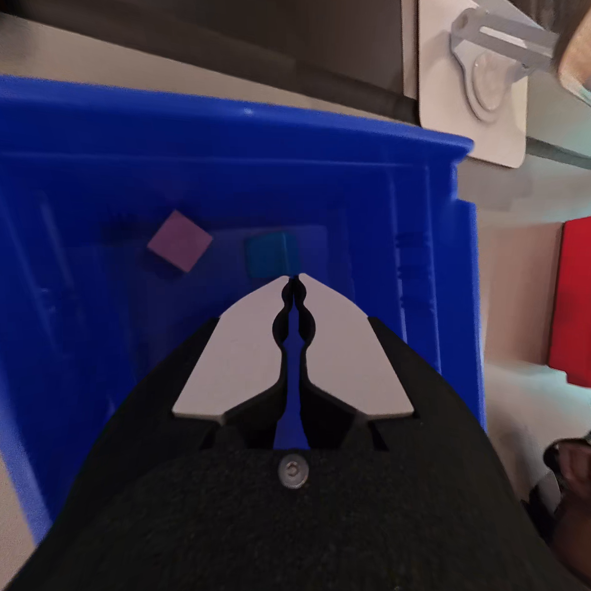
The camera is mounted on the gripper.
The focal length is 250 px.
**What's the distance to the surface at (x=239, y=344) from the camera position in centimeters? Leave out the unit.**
8.4

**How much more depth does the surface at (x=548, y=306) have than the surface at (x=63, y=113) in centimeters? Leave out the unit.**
37.1

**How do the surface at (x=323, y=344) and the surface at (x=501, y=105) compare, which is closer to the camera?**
surface at (x=323, y=344)

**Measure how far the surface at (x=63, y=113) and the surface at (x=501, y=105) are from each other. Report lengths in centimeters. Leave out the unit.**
45.5

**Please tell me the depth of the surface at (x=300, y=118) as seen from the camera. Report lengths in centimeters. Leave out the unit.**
9.2

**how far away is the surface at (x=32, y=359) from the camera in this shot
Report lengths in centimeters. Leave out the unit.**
7.5

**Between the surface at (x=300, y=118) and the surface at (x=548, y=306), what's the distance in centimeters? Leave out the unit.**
56.7

